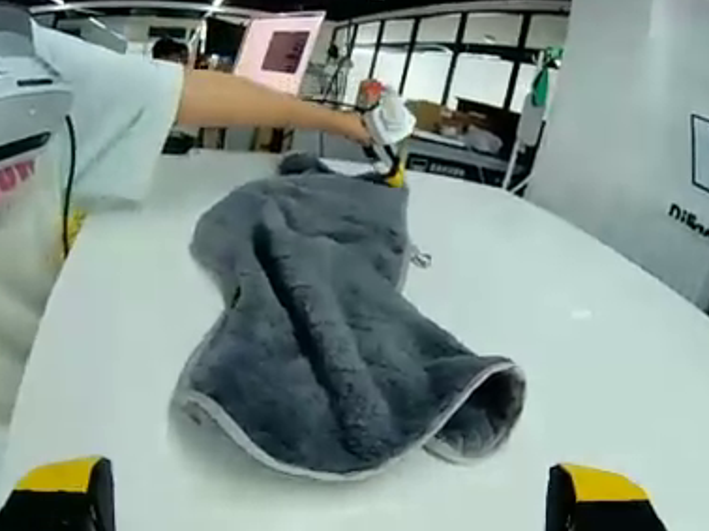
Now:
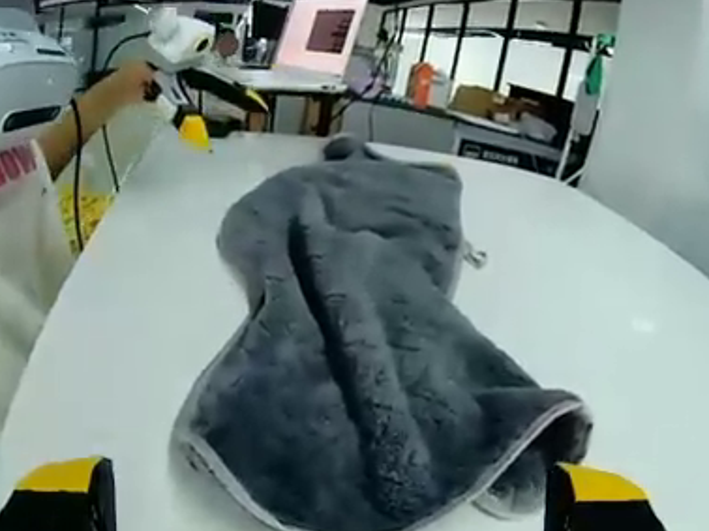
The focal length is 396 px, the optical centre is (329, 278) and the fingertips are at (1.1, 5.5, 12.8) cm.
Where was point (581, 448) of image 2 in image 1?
[518, 404]
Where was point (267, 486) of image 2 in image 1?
[257, 436]
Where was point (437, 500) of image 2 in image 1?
[399, 444]
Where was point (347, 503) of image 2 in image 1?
[325, 447]
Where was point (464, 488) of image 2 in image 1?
[419, 434]
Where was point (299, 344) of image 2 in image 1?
[272, 327]
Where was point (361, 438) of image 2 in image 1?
[330, 397]
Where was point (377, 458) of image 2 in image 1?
[346, 411]
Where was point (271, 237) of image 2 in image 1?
[239, 242]
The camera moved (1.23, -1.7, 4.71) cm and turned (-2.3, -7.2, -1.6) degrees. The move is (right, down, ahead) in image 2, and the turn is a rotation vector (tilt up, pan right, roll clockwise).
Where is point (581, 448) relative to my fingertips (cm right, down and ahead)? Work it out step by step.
Same point in image 1: (518, 404)
Lens distortion: too large to triangulate
Estimated depth ≈ 17.6 cm
Right of the camera ≈ 14.3 cm
Down from the camera ≈ 9.6 cm
From the fingertips = (right, down, depth) - fingertips = (14.3, 9.6, 17.6) - (1.1, 5.5, 12.8) = (13.2, 4.1, 4.8) cm
If I closed now, would that point be between the fingertips? no
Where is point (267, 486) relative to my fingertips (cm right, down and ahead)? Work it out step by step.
Same point in image 1: (257, 436)
Lens distortion: too large to triangulate
Estimated depth ≈ 16.1 cm
Right of the camera ≈ -2.8 cm
Down from the camera ≈ 9.5 cm
From the fingertips = (right, down, depth) - fingertips = (-2.8, 9.5, 16.1) - (1.1, 5.5, 12.8) = (-3.9, 4.0, 3.3) cm
If I closed now, would that point be between the fingertips? no
